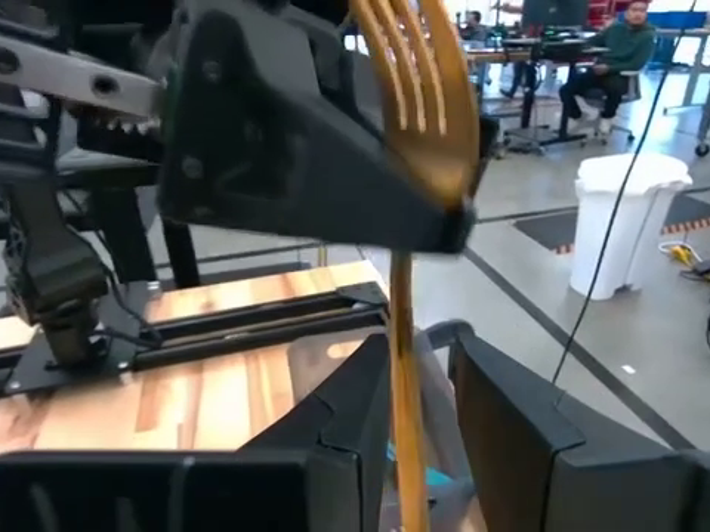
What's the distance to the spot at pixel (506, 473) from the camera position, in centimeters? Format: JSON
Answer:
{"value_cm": 7.7}
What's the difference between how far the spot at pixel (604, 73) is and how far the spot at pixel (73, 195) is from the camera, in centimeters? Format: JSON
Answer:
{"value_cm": 305.5}
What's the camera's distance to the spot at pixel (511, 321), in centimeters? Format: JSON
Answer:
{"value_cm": 202.6}
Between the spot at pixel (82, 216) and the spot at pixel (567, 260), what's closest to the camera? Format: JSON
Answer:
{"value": "spot at pixel (82, 216)"}
